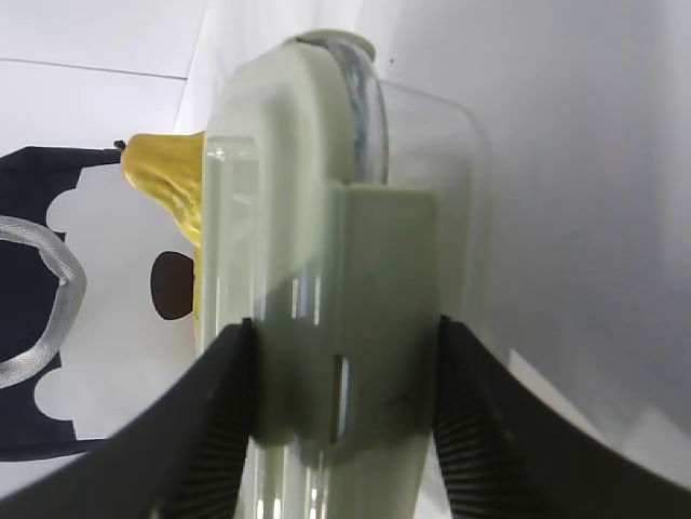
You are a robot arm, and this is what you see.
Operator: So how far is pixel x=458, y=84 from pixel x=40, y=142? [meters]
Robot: 0.924
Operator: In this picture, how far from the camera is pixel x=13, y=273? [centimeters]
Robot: 37.7
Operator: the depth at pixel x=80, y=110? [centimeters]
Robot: 80.7
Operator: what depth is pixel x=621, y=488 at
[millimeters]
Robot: 60
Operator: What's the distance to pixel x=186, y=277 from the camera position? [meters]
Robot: 0.428
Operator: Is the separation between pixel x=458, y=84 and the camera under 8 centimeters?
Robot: No
